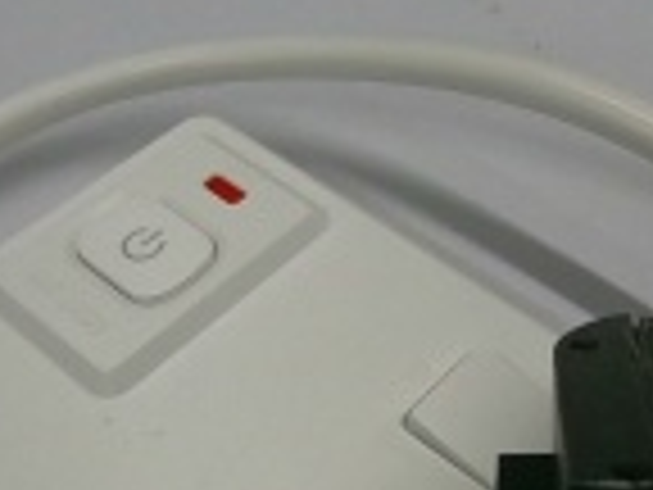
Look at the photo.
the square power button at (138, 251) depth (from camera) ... 13.7 centimetres
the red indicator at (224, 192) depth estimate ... 14.3 centimetres
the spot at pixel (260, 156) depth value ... 14.9 centimetres
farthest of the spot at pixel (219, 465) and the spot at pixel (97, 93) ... the spot at pixel (97, 93)
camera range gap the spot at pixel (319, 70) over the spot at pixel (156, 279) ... 3.3 centimetres
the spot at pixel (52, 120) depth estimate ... 18.5 centimetres
